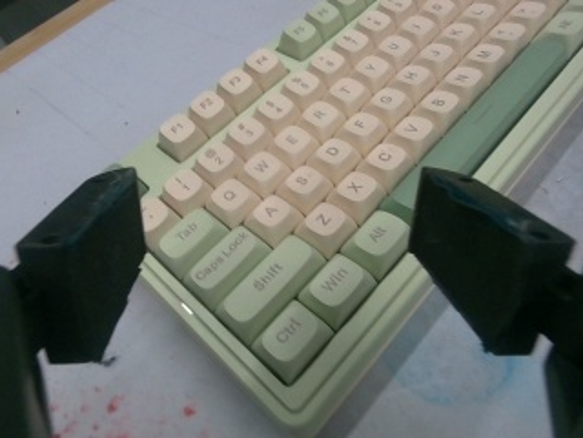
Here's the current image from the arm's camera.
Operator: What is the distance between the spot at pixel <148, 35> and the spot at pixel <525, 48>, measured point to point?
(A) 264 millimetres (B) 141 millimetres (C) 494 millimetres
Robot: (A)
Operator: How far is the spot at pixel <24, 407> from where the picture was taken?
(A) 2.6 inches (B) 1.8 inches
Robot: (B)
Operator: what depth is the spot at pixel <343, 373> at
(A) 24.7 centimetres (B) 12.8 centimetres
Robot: (B)
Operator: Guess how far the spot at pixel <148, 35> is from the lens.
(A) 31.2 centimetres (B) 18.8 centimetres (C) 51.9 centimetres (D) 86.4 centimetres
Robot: (A)
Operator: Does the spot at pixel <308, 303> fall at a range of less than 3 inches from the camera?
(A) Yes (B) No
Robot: (B)
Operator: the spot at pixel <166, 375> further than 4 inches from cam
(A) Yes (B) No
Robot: (A)
